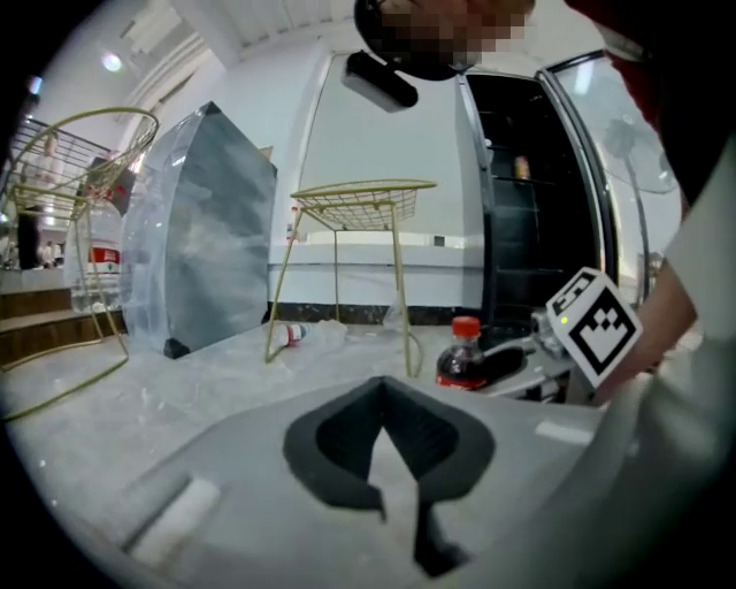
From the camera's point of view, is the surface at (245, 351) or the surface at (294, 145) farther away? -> the surface at (294, 145)
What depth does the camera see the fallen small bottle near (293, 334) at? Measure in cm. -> ~51.4 cm
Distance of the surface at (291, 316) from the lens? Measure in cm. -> ~83.8 cm
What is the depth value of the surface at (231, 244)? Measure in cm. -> ~53.2 cm
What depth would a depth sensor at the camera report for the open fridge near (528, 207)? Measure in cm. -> ~56.5 cm
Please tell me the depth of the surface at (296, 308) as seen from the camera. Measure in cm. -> ~83.7 cm
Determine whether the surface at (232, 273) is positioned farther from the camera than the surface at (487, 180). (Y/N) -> Y
